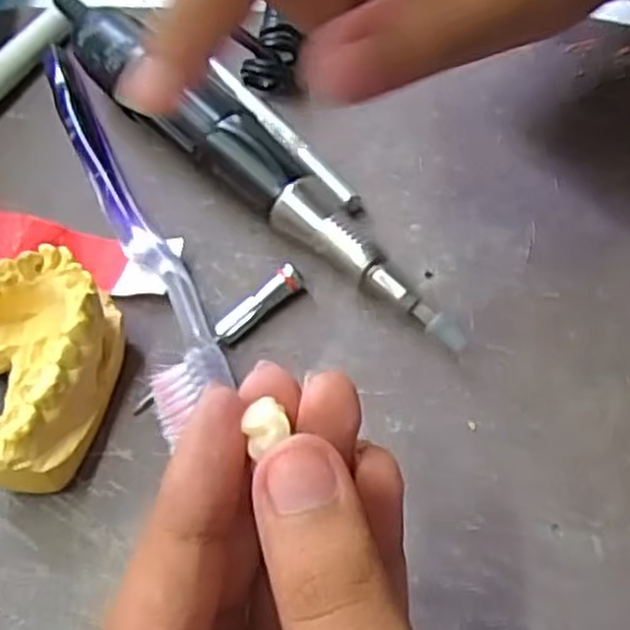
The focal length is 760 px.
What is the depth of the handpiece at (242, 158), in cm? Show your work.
Opposite edges: (73, 24), (461, 342)
Actual span ~ 16.0 cm
Apparent span = sqrt((461 - 73)**2 + (342 - 24)**2) = 502 px
Depth = focal length * actual span / apparent span = 760 * 16.0 / 502 = 24.2 cm
